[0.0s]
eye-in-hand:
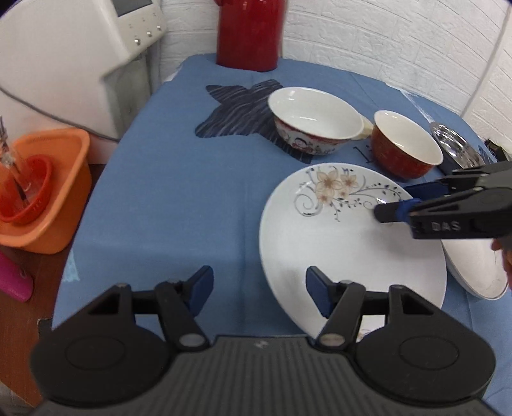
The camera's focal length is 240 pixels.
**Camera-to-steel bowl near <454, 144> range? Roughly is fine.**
Maybe 0.33 m.

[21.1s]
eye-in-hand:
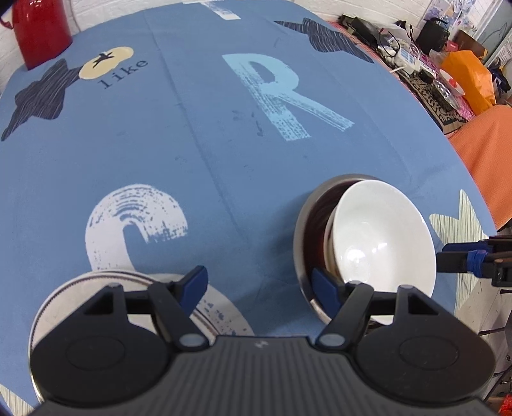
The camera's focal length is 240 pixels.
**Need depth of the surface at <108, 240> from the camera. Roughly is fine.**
That's 0.18 m.

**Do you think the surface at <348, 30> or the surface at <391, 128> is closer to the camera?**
That's the surface at <391, 128>.

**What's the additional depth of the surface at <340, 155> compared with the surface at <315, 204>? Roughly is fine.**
0.10 m behind.

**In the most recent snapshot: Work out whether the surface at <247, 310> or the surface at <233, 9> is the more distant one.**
The surface at <233, 9>, I'd say.

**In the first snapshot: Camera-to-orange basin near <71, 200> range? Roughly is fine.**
Approximately 0.32 m.

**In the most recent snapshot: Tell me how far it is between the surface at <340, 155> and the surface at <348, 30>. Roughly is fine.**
About 0.76 m, straight-line.

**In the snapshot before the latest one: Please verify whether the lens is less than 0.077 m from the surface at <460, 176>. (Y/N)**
N

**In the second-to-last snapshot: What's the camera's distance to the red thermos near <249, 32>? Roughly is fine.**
0.36 m.

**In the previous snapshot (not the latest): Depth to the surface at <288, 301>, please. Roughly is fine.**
Maybe 0.15 m.

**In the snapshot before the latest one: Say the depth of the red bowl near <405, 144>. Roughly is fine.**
0.30 m, roughly.

